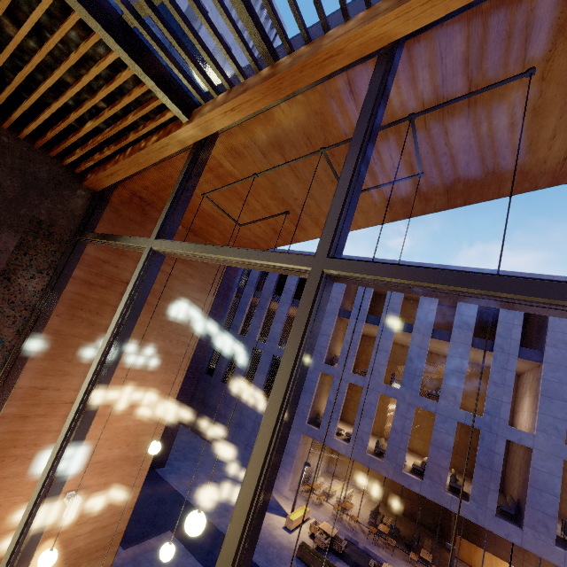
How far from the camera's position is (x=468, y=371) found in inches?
820

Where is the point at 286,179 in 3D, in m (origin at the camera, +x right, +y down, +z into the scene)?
(0.05, -1.52, 4.15)

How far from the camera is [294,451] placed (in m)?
18.1

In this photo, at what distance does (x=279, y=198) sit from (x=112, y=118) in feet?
7.78

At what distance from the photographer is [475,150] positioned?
3.48 meters

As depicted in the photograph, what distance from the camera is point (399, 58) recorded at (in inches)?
92.4

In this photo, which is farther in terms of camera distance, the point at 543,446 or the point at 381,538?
the point at 381,538

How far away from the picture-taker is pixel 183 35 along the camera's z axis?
2.95m

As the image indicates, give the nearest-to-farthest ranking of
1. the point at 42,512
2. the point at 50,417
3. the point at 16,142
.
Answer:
1. the point at 42,512
2. the point at 16,142
3. the point at 50,417

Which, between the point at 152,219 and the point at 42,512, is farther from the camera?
the point at 152,219

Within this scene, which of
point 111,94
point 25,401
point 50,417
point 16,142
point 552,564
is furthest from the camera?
point 552,564

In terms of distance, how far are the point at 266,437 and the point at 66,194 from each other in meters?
4.31

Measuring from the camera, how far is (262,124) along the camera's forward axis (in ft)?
10.9

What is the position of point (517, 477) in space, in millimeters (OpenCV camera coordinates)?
(12289, 10198, 14867)

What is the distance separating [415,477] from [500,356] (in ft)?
25.2

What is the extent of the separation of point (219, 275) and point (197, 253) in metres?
4.02

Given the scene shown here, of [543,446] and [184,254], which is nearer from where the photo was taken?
[184,254]

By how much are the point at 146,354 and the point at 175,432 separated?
45.5 ft

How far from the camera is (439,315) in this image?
23.0 metres

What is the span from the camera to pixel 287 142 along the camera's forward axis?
3.54 m

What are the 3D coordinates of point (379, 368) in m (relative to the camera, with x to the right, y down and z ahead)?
(5.90, 5.19, 17.39)

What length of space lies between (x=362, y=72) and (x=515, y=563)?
2632 cm

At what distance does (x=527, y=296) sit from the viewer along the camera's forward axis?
4.11ft
